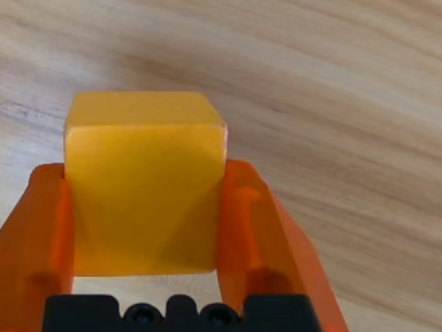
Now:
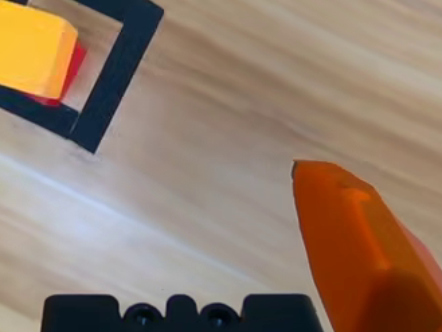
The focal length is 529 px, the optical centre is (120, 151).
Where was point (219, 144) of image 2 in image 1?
out of view
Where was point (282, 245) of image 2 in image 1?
hidden
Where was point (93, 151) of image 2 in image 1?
out of view
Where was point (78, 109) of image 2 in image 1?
out of view
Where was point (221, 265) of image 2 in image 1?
out of view
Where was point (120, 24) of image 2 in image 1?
out of view
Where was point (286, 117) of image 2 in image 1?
[12, 101]
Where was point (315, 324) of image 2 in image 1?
on the gripper
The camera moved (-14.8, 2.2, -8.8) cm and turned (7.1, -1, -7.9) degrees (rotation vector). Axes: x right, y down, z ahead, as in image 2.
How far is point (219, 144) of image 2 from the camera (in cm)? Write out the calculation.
Same point in image 1: out of view, so can't triangulate
Estimated depth ≈ 33.5 cm
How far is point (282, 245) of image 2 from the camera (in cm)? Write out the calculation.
Same point in image 1: hidden, so can't triangulate
Estimated depth ≈ 33.7 cm
